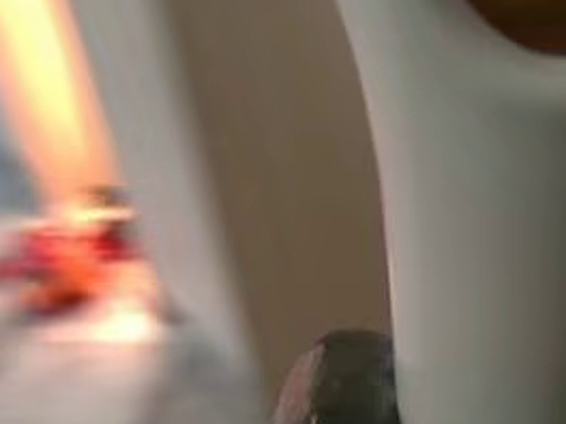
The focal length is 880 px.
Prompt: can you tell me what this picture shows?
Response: it's a blurry close-up with a big smooth whitish-grey object on the right, a dark rounded tip at the bottom, and a bright glow with some red and orange stuff on the left.

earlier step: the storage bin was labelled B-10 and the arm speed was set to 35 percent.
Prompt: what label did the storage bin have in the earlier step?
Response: the storage bin was labelled B-10.

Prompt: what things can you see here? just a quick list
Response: large smooth pale object, dark rounded tip, blurry red and orange items, bright light streak

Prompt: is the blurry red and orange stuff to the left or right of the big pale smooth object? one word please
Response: left

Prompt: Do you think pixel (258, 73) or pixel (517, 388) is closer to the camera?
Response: pixel (517, 388)

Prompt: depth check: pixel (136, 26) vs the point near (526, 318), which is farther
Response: pixel (136, 26)

